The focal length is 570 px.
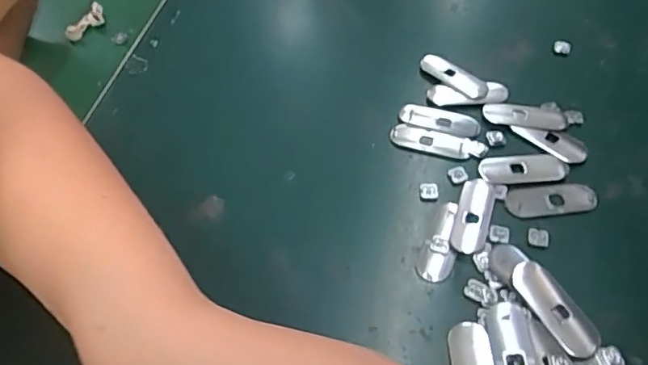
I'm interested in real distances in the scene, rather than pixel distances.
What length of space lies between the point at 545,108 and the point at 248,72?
0.20 metres

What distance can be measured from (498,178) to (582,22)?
16.4 centimetres

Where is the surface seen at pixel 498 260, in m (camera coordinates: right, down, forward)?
(0.090, 0.040, 0.294)

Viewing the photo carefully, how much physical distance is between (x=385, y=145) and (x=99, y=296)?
0.21 metres

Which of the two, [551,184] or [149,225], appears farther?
[551,184]

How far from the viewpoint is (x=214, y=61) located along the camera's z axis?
40.7 cm

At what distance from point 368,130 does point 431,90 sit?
0.05 metres

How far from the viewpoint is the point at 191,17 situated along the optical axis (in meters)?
0.43

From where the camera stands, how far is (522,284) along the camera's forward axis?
285 mm

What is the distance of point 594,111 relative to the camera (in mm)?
357

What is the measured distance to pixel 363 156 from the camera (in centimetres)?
34.8

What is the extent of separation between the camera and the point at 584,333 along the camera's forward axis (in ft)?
0.89

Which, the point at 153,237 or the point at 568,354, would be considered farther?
the point at 568,354

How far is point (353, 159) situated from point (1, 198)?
191 millimetres

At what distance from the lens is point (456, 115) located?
359 mm

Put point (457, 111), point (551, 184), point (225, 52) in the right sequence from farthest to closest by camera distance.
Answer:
point (225, 52) → point (457, 111) → point (551, 184)

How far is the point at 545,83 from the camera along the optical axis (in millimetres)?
373

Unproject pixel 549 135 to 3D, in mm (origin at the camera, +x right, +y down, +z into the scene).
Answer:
(136, -28, 345)

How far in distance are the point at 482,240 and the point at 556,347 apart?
0.07 m

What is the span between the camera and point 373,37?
418 millimetres

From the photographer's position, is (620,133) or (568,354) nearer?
(568,354)

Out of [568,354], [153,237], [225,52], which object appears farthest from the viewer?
[225,52]

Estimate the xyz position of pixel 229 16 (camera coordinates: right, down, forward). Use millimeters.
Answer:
(-73, -127, 437)
